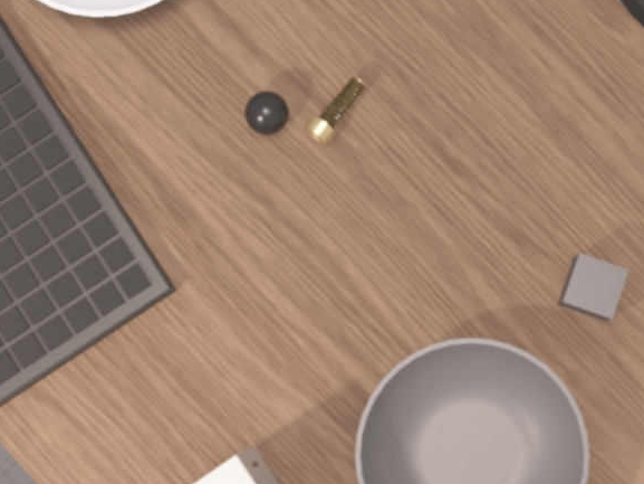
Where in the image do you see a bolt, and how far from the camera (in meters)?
(334, 112), 0.787 meters

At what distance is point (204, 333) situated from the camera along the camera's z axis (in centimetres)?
79.2

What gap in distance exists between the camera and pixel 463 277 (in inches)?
30.87

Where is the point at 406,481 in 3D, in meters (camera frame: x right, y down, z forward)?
(0.051, 0.144, 0.767)

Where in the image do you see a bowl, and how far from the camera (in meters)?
(471,439), 0.770 meters

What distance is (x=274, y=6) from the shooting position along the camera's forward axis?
811 millimetres

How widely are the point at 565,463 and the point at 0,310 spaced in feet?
1.157

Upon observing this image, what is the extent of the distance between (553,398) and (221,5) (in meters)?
0.321

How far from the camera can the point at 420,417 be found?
0.773m

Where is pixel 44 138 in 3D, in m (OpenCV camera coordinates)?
(-0.172, -0.064, 0.798)

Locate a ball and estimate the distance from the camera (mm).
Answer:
[267,113], 776 mm

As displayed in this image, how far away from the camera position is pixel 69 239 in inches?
30.98

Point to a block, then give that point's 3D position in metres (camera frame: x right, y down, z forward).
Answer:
[593,287], at (0.160, 0.027, 0.747)

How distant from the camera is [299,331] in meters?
0.788

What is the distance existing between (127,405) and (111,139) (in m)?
0.166

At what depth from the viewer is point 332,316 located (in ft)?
2.584

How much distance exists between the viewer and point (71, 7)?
78.0cm
